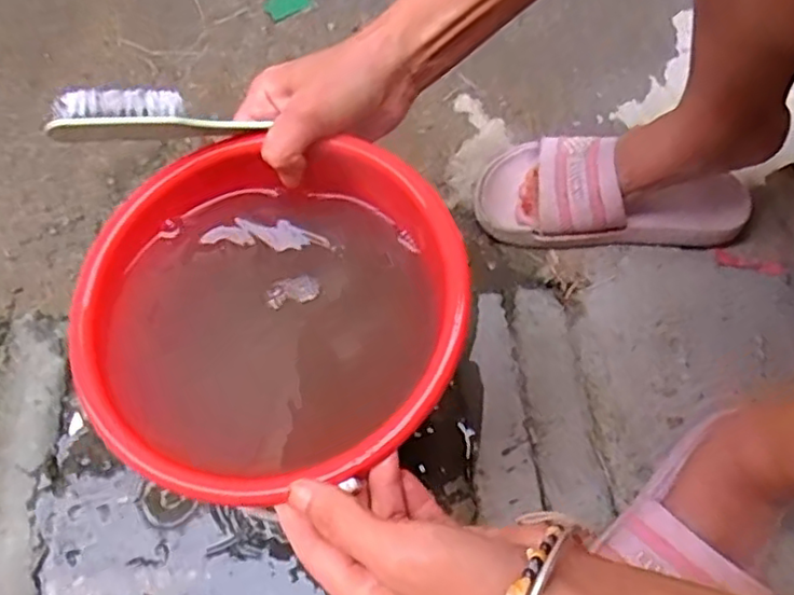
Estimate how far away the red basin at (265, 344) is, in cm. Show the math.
Edge pixels: (70, 320), (471, 320)
Actual size ≈ 21.7 cm
Size in the image = 471 - 70 = 401 px
Focal length ≈ 690 px
Distance = focal length × actual size / size in the image = 690 × 21.7 / 401 = 37.3 cm
